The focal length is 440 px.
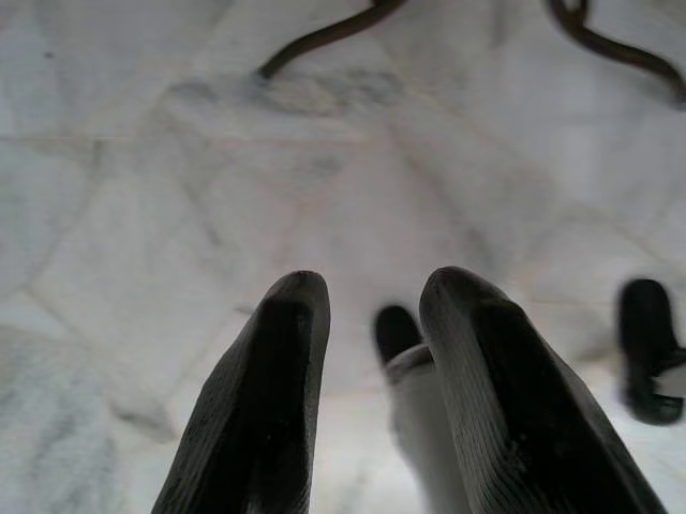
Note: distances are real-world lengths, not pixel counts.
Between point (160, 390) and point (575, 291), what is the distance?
658 mm

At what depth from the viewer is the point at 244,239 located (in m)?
0.69

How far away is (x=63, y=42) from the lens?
2.706 feet

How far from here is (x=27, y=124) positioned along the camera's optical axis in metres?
0.82

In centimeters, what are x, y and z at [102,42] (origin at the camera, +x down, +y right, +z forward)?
(-40.9, -46.5, 81.9)

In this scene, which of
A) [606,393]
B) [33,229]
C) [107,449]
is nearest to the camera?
[606,393]

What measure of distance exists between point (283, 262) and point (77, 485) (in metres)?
0.50

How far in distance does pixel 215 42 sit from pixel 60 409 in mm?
695

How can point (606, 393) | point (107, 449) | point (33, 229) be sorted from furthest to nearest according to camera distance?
point (33, 229), point (107, 449), point (606, 393)

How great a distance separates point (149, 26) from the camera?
81.4 centimetres

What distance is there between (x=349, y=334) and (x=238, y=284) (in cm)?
19.3

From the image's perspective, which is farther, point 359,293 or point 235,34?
point 235,34

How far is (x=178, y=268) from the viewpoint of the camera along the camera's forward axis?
0.71m

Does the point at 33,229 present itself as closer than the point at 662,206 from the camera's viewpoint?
No

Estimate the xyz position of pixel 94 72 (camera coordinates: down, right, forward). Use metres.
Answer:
(-0.351, -0.478, 0.816)

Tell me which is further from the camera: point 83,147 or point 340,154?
point 83,147

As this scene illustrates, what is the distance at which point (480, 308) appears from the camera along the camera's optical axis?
0.07 meters

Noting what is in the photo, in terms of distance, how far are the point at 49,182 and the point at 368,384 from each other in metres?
0.69

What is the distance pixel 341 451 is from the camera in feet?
2.14

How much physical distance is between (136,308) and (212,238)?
0.18 m

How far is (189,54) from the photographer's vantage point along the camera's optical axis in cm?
79.9

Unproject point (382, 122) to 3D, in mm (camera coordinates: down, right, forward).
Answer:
(-212, 53, 682)

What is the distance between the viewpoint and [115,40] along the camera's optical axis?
0.82 m
